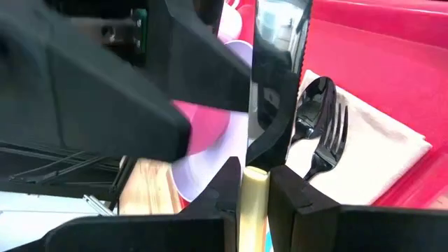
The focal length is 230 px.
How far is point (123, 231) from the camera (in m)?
0.04
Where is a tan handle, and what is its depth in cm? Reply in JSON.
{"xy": [254, 193], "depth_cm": 8.3}
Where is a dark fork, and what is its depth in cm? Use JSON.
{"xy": [329, 151], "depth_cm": 20.5}
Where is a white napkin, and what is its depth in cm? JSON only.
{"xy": [386, 147], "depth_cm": 16.8}
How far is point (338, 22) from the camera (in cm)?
24.3
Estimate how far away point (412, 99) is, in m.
0.17
